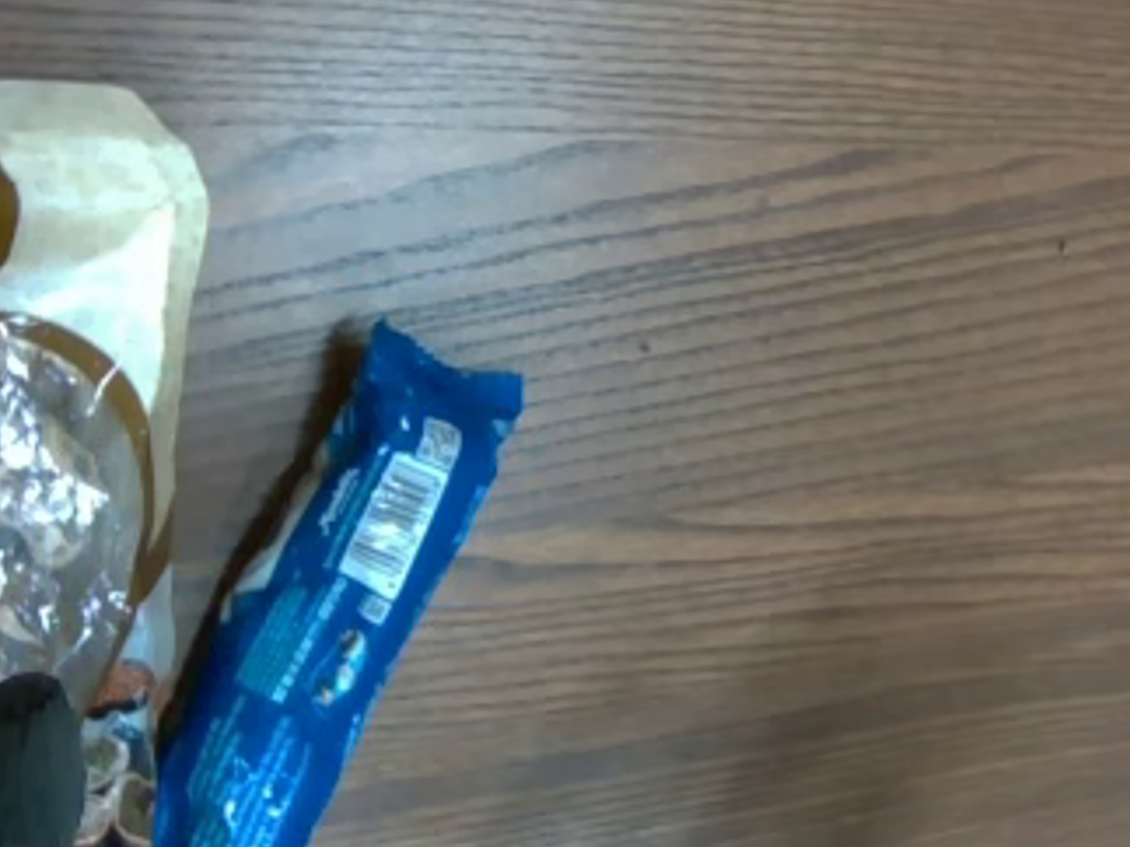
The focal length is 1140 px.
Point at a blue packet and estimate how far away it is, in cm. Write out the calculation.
Position in the image: (327, 600)
Opposite edges: (222, 624), (371, 701)
Span in pixels = √((371 − 222)² + (701 − 624)²) = 168 px
Real span ≈ 4.4 cm
Depth = focal length × real span ÷ span in pixels = 1140 × 4.4 ÷ 168 = 29.9 cm
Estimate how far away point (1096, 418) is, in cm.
43.7
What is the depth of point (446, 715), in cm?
34.4
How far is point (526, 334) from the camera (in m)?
0.347
